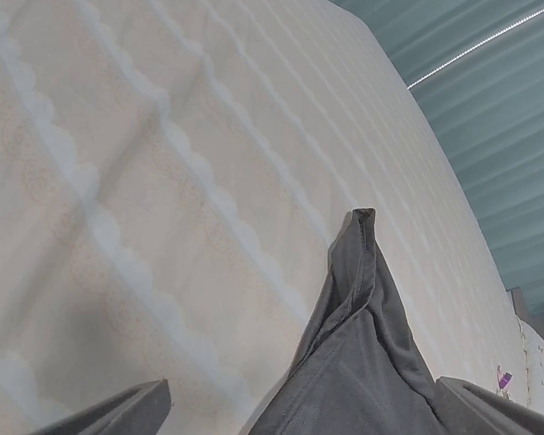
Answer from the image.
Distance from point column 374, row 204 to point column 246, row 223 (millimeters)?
213
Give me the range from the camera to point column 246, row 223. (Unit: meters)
0.207
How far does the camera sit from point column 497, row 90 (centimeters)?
102.6
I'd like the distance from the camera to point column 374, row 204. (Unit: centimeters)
35.8
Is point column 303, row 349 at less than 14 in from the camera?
Yes.
